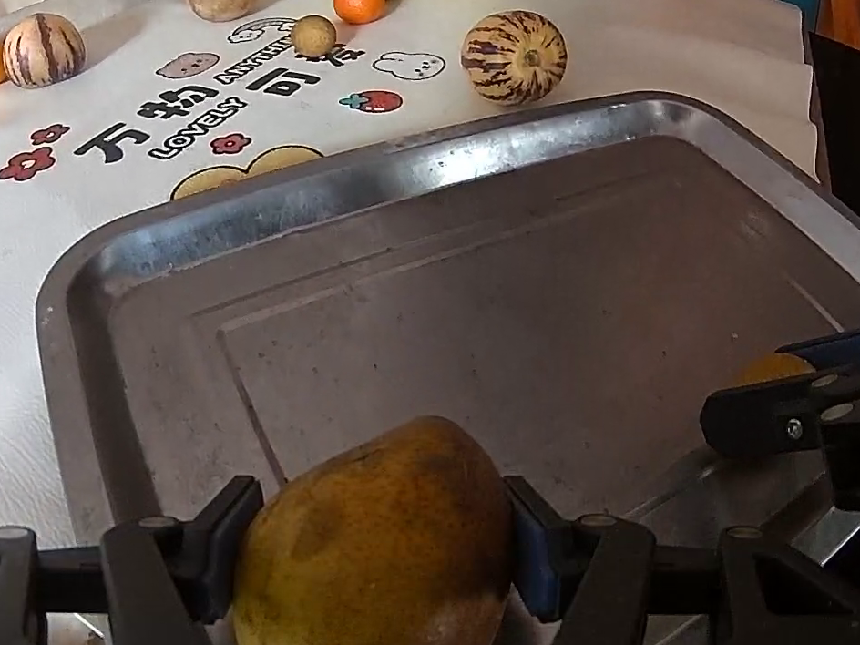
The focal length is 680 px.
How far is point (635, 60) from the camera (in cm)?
38.6
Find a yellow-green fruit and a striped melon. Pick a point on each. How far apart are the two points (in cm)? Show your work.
Yellow-green fruit: at (378, 567), depth ~ 10.4 cm
Striped melon: at (515, 53), depth ~ 30.3 cm
Offset in the image plane ~ 18.4 cm
Depth offset = 30.3 - 10.4 = 19.9 cm
Distance = sqrt(offset in the image plane**2 + depth offset**2) = sqrt(18.4**2 + 19.9**2) = 27.1 cm
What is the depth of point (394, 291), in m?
0.226
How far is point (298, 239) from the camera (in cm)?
24.2
